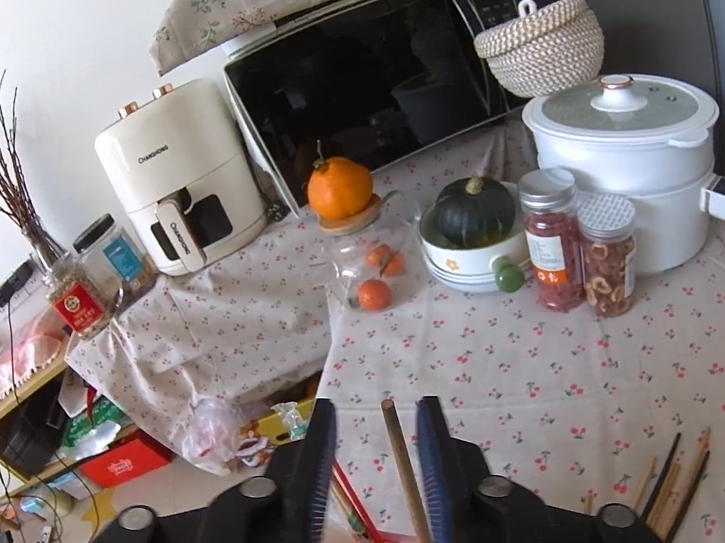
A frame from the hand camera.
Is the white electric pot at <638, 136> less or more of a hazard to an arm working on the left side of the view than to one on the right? less
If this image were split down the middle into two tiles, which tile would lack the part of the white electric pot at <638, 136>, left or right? left
